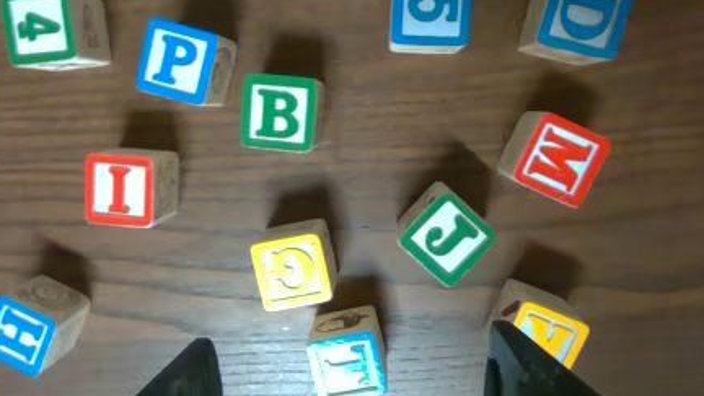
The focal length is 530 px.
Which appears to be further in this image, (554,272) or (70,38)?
(554,272)

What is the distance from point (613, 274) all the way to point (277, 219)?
6.25 inches

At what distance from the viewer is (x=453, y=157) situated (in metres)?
0.243

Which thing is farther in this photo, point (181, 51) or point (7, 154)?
point (7, 154)

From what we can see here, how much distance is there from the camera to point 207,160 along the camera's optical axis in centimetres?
24.9

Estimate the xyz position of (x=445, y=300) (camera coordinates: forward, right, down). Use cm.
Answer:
(25.5, 4.5, 4.9)

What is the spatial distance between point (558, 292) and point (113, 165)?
8.20 inches

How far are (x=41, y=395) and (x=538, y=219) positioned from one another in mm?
268

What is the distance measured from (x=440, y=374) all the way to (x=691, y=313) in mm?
120

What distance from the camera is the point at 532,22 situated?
0.217 metres

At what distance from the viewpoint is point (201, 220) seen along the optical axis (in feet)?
0.835

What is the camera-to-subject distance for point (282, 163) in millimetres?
248

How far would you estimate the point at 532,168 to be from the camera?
21.2 centimetres

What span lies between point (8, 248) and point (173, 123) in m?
0.109

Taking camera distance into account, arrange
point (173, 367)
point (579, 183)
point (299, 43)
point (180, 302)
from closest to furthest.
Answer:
point (173, 367), point (579, 183), point (299, 43), point (180, 302)

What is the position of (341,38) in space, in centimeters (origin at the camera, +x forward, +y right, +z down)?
(23.7, -0.5, -7.2)

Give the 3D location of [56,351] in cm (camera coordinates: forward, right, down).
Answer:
(24.7, -14.0, 7.2)

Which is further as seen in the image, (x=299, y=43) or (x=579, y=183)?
(x=299, y=43)

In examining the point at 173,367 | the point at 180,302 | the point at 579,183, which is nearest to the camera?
the point at 173,367

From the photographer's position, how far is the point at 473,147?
0.794 feet

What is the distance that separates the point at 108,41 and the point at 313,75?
0.098 m

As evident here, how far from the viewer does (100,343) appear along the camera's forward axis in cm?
26.8

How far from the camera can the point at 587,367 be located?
257 millimetres
